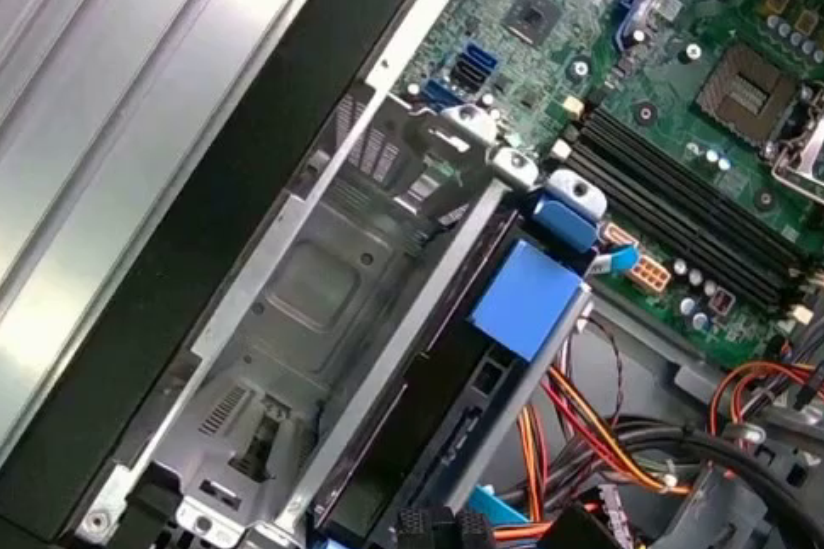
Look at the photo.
What's the actual width across the processor chip located at (746, 94)?
=> 4.1 cm
Depth of the processor chip located at (746, 94) from the viewer?
=> 33.2 cm
